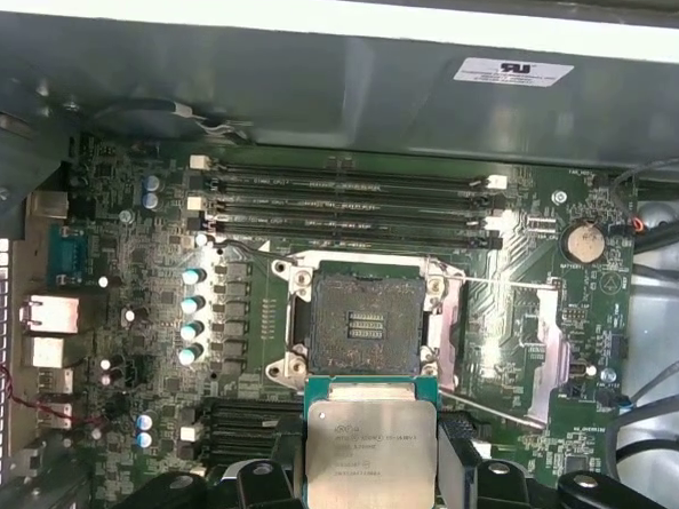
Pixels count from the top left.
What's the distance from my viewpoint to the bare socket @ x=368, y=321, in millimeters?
240mm
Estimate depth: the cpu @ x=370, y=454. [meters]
0.142m
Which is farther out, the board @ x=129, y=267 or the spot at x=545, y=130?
The board @ x=129, y=267
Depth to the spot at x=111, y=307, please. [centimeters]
24.1cm
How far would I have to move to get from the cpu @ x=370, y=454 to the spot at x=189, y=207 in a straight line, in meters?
0.146m
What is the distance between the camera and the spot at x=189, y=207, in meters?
0.224m
